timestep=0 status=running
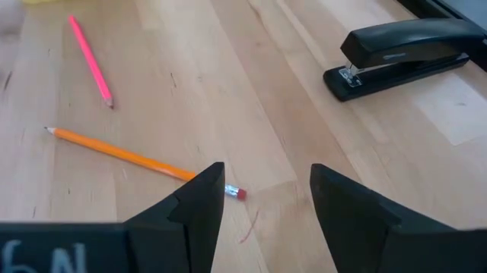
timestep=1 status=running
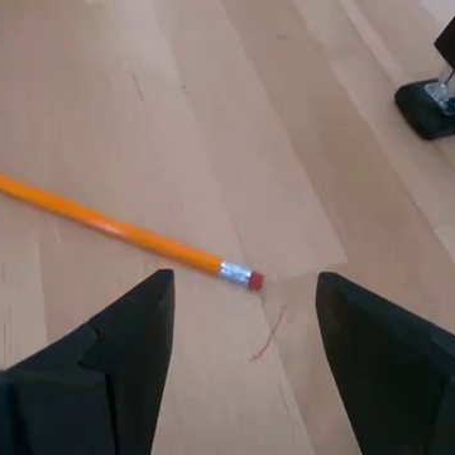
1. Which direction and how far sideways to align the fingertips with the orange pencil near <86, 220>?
left 2.7 in
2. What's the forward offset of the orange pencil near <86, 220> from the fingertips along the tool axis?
3.5 in
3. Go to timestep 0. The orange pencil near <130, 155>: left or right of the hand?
left
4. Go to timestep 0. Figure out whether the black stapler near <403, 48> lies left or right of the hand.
right
